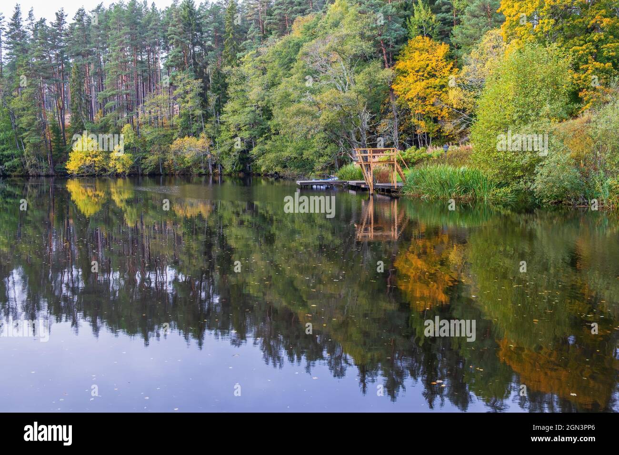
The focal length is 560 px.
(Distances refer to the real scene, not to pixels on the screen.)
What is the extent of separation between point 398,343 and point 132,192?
30.3 metres

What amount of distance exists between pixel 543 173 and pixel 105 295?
17.6 meters

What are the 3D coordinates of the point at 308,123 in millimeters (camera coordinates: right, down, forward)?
(-49, -7131, 38375)

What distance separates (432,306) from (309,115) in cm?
3154

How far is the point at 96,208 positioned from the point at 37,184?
2306cm

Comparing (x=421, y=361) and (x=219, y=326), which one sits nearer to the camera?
(x=421, y=361)

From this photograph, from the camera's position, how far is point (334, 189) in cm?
3462

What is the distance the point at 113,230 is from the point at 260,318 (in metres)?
10.3

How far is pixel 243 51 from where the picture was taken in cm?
6438

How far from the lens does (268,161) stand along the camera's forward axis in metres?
49.3

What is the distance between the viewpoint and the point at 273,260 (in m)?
12.1

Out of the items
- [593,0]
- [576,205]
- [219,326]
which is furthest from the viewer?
[593,0]

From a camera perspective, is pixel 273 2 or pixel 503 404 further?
pixel 273 2

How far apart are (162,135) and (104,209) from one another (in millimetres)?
38628

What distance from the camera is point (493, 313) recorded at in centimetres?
799

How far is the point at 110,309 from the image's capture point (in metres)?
8.41

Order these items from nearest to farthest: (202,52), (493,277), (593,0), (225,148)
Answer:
1. (493,277)
2. (593,0)
3. (225,148)
4. (202,52)

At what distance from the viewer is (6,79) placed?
64.8m

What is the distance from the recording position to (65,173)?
60531mm

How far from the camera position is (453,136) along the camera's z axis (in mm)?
40625

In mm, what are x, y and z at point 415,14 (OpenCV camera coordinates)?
(7990, -15998, 41844)

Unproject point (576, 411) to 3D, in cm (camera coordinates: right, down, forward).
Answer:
(241, 167, 504)
